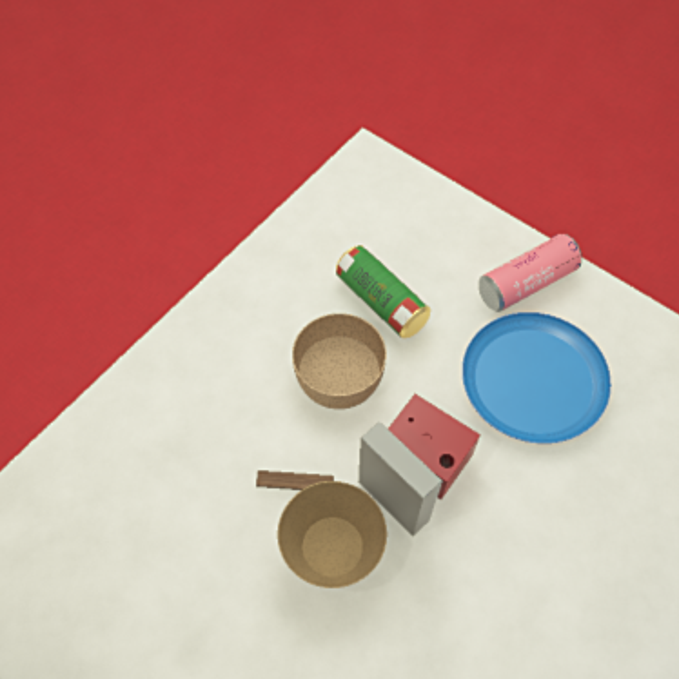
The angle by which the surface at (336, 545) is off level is 0 degrees.
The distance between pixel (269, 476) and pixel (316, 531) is 87 millimetres.
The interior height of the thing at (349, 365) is 47 millimetres.
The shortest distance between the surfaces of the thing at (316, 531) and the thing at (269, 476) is 29 millimetres.
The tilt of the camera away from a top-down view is 30 degrees.
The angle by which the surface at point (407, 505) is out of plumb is 0 degrees.
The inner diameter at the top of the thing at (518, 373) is 180 millimetres.
